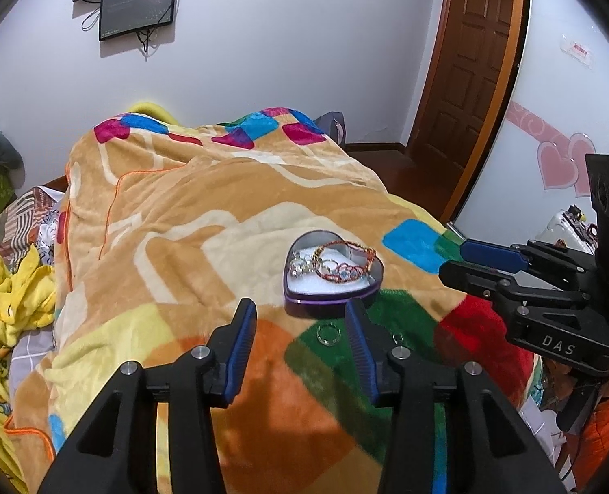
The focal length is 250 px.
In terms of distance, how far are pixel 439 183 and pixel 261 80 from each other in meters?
1.561

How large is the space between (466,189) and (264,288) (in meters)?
1.214

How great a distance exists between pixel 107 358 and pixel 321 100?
5.686ft

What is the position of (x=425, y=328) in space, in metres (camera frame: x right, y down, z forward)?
(0.122, 0.083, 0.222)

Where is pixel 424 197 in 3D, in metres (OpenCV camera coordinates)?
(0.851, -0.346, 1.600)

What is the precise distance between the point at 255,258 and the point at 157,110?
128.2cm

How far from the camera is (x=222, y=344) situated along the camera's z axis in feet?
0.280

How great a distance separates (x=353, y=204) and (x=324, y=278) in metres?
0.169

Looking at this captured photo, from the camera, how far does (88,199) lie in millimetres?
370

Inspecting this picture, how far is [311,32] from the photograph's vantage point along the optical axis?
1077mm

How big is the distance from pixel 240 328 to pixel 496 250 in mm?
182

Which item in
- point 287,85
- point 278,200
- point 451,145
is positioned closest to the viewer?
point 278,200

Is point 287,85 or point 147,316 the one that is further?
point 287,85

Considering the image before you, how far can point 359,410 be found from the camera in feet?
0.535

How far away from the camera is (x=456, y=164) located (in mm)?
1595

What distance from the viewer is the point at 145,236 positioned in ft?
0.862

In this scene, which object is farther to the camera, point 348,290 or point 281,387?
point 348,290

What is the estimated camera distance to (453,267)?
0.139 meters

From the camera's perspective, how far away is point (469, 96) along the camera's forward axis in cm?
127.5

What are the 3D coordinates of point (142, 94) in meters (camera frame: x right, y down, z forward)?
(-0.860, -0.807, 0.933)

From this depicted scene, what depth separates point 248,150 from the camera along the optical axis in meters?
0.642

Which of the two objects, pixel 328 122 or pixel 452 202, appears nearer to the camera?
pixel 452 202

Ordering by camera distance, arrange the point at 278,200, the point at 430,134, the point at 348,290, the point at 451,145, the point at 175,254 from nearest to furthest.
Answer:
the point at 348,290 → the point at 175,254 → the point at 278,200 → the point at 451,145 → the point at 430,134
